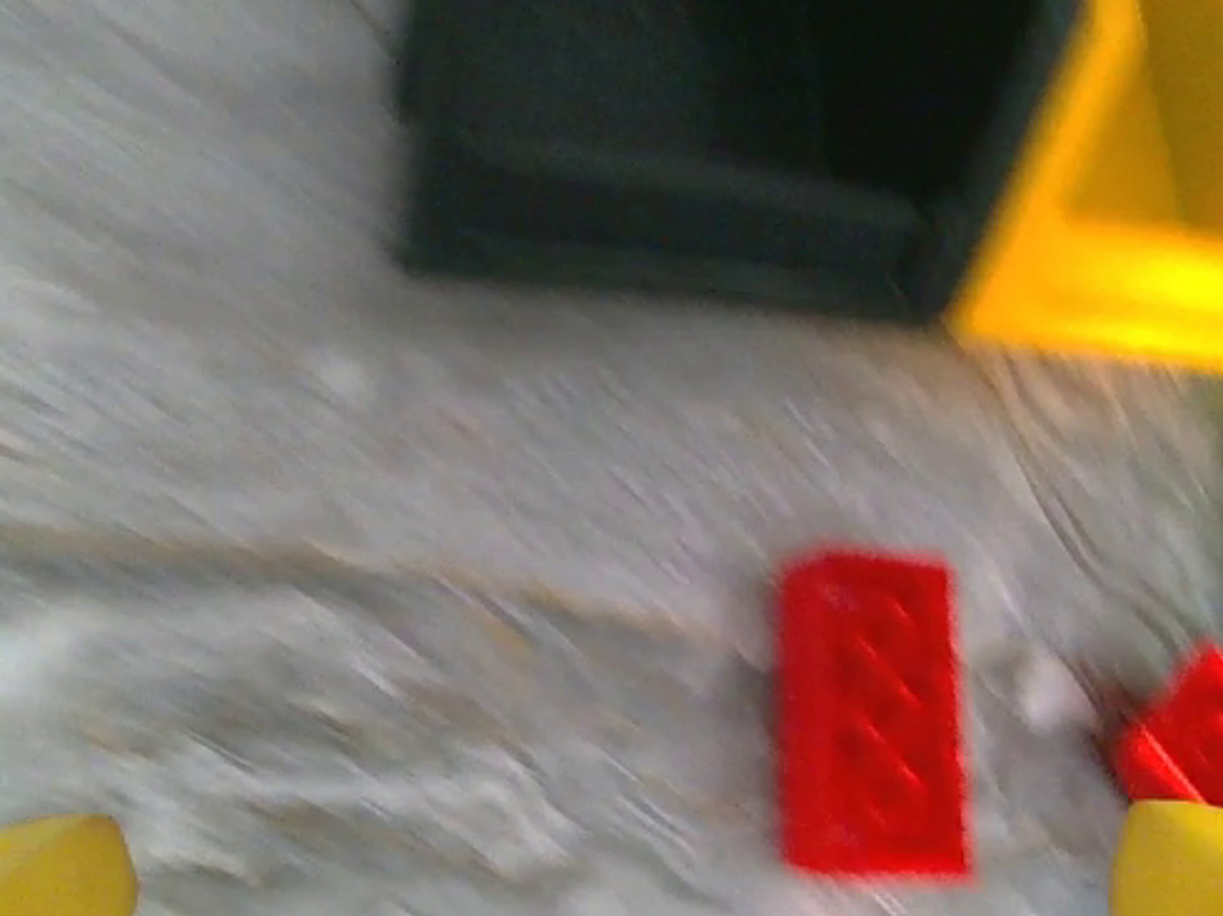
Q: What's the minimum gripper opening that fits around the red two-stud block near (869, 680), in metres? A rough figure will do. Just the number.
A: 0.04
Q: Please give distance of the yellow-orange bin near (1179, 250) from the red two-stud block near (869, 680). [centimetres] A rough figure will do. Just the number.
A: 12
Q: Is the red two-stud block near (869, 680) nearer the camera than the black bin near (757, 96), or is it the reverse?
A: red two-stud block
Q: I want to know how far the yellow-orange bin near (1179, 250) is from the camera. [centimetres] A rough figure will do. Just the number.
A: 22
